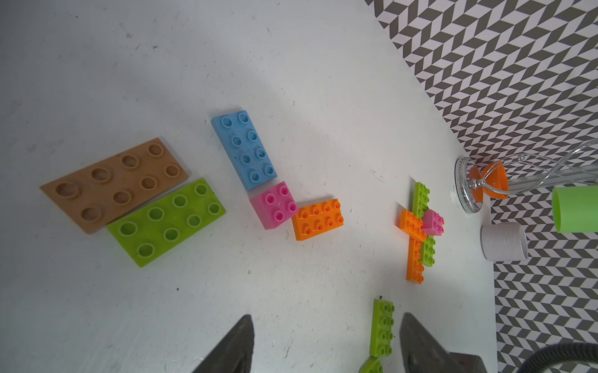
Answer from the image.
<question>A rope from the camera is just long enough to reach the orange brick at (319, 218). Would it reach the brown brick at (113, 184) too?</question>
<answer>Yes.</answer>
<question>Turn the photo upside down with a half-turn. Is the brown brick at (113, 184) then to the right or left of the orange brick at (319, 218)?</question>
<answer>Right.</answer>
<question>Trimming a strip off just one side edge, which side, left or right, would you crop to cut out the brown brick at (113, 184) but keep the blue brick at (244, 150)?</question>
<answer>Left.</answer>
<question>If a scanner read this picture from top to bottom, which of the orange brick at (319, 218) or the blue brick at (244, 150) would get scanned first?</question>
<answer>The blue brick.</answer>
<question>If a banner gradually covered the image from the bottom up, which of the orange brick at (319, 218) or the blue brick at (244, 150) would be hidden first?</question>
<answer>The orange brick.</answer>
